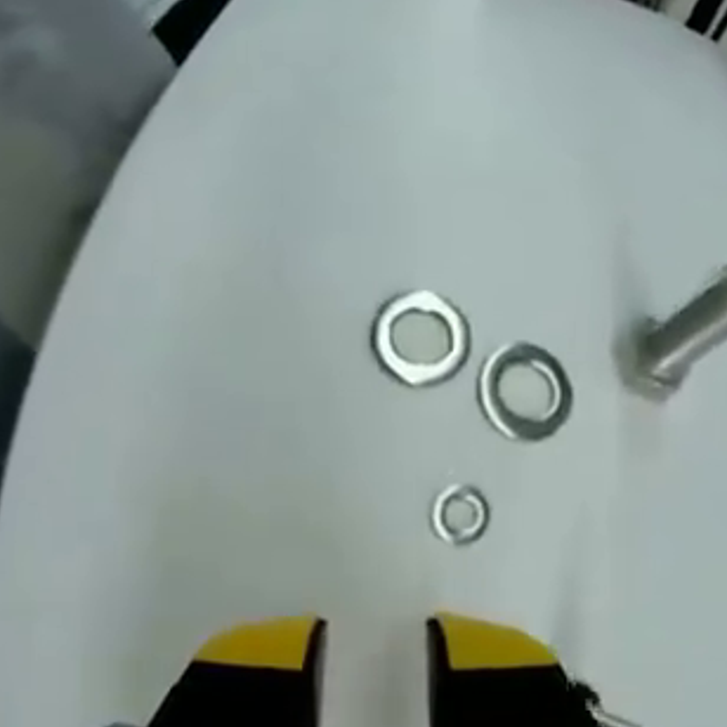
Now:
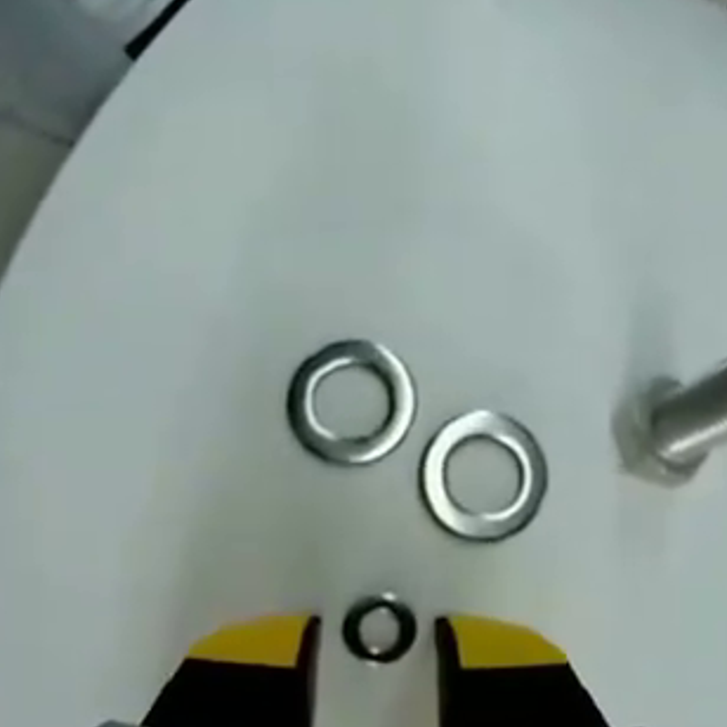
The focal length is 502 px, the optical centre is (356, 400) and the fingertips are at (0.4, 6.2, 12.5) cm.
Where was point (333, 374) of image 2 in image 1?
[403, 318]
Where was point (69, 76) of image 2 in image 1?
[119, 77]
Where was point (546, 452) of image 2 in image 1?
[567, 373]
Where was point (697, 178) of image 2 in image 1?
[661, 171]
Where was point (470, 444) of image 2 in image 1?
[513, 366]
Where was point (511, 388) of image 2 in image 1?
[531, 328]
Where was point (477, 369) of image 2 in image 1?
[504, 312]
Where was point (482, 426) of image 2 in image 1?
[521, 352]
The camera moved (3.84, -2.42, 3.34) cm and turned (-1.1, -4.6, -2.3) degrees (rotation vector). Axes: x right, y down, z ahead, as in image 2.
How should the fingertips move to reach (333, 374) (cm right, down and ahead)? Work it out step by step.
Same point in image 1: (403, 318)
Lens distortion: small
Without the rotation = (403, 318) rotated by (1.1, 4.6, 2.3) degrees = (448, 310)
Shift in x = 448 - 333 = 115 px
Pixels from centre = 448 - 356 = 92 px
Depth = (focal length * move right - pixels from centre * move ahead) / shift = (502 * 3.84 - 92 * 3.34) / 115 = (1927.68 - 307.28) / 115 = 1620.4 / 115 = 14.1 cm
Right of the camera = (x - centre x) * depth / focal length = (333 - 356) * 14.1 / 502 = -0.6 cm
Down from the camera = (y - centre y) * depth / focal length = (374 - 400) * 14.1 / 502 = -0.7 cm
From the fingertips = (right, down, depth) - fingertips = (-0.6, -0.7, 14.1) - (0.4, 6.2, 12.5) = (-1.0, -6.9, 1.6) cm
Between the fingers? no
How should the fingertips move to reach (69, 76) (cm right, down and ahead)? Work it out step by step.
Same point in image 1: (119, 77)
Lens distortion: too large to triangulate
Estimated depth ≈ 17.5 cm
Right of the camera ≈ -13.8 cm
Down from the camera ≈ -15.7 cm
From the fingertips = (right, down, depth) - fingertips = (-13.8, -15.7, 17.5) - (0.4, 6.2, 12.5) = (-14.2, -21.9, 5.0) cm
Between the fingers? no
